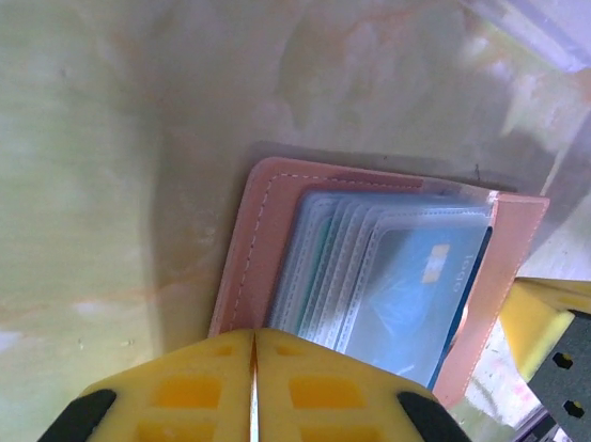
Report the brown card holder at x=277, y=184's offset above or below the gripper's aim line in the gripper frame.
1.3 in up
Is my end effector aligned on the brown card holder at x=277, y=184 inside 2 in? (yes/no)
yes
